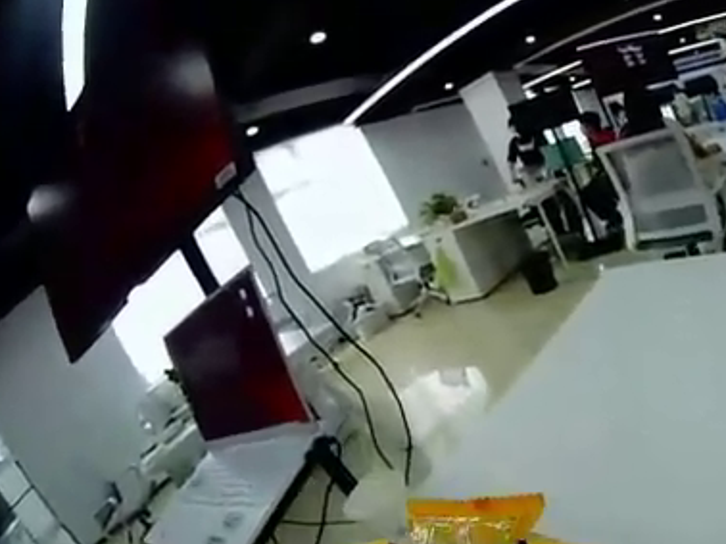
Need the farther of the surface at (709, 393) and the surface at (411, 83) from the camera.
The surface at (411, 83) is deeper.

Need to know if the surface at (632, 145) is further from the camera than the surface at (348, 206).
No

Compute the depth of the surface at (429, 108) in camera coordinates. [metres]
5.91 metres.

